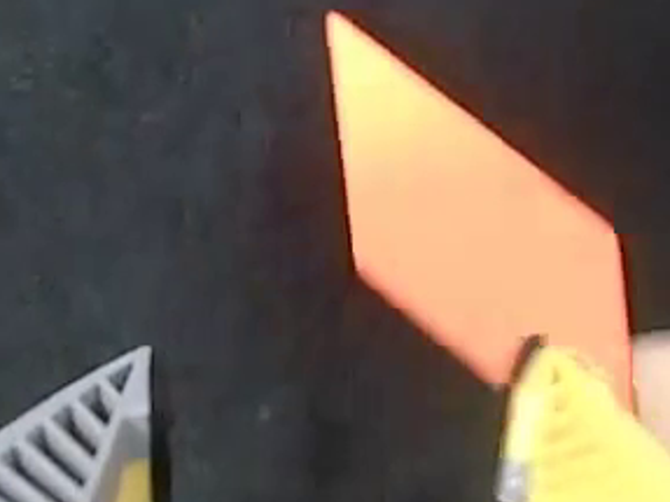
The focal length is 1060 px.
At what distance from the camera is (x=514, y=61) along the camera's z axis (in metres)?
0.149

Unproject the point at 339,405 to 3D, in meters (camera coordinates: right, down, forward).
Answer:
(0.001, 0.022, 0.151)

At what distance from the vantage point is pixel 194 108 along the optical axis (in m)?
0.148

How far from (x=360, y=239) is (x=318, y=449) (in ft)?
0.100

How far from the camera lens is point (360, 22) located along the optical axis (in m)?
0.148

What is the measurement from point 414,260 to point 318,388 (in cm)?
2.3

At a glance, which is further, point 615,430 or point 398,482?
point 398,482

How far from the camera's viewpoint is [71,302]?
14.9cm

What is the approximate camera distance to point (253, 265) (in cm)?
15.0

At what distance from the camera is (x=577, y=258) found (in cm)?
14.7

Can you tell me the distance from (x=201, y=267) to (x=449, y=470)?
45 millimetres

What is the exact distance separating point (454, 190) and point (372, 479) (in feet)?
0.138

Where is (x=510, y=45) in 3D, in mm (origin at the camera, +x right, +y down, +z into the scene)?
(24, -28, 148)

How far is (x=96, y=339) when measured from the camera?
15.0 cm

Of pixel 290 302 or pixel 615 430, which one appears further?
pixel 290 302

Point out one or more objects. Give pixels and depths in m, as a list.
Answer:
- orange parallelogram (472, 220): 0.146 m

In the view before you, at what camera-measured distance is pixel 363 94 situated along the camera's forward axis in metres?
0.147
